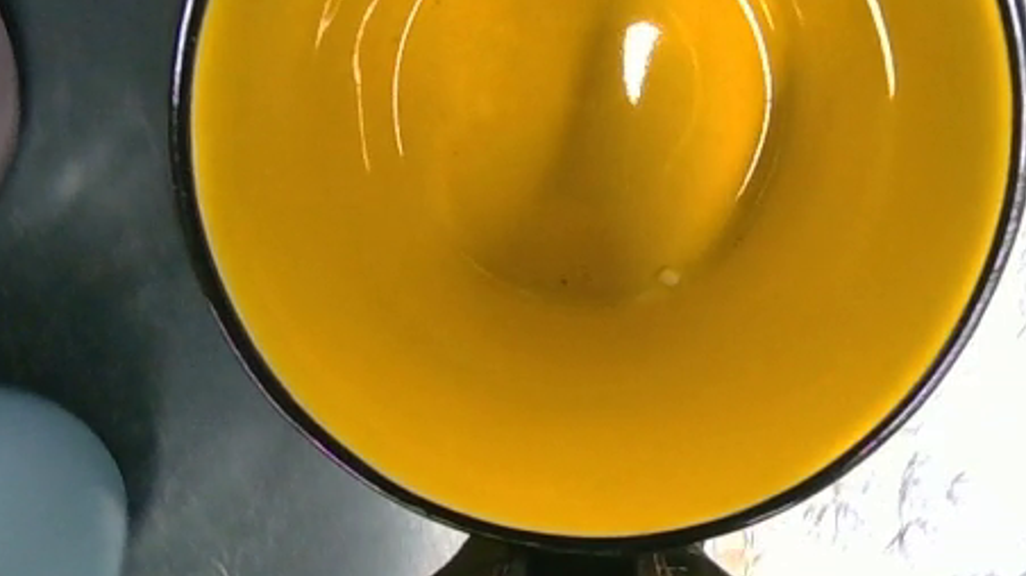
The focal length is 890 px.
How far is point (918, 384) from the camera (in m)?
0.092
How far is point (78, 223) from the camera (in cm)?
20.6
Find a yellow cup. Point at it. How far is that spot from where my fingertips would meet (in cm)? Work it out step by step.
Where the fingertips would meet: pixel (584, 506), depth ≈ 14.9 cm
Yellow cup: pixel (604, 159), depth ≈ 13.1 cm
Ahead = object depth - fingertip depth = 13.1 - 14.9 = -1.8 cm
Right of the fingertips ≈ 0.3 cm
Down from the fingertips ≈ -5.3 cm
Distance = √(ahead² + right² + down²) = √((-1.8)² + 0.3² + (-5.3)²) = 5.6 cm
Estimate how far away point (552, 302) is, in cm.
13.5
